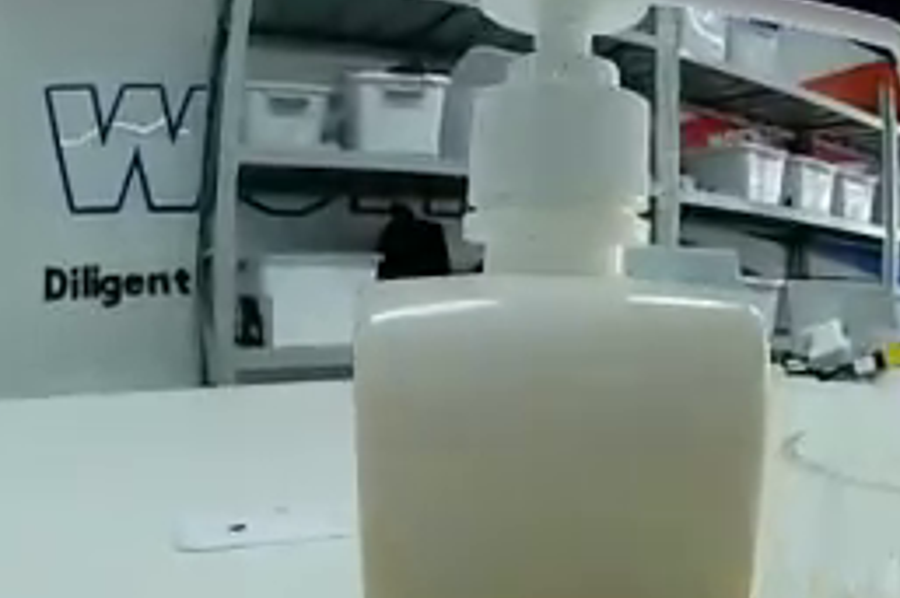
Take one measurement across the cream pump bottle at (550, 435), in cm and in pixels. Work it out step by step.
Real size ≈ 5.3 cm
Opposite edges: (358, 435), (765, 435)
Size in the image = 765 - 358 = 407 px
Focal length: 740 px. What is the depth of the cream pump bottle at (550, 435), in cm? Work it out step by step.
Distance from the camera = focal length · real size / size in the image = 740 · 5.3 / 407 = 9.6 cm
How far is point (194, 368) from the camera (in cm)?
233.1
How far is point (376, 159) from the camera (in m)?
2.010
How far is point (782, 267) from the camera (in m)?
3.430
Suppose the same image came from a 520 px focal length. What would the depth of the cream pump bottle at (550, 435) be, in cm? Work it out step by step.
Distance from the camera = focal length · real size / size in the image = 520 · 5.3 / 407 = 6.8 cm
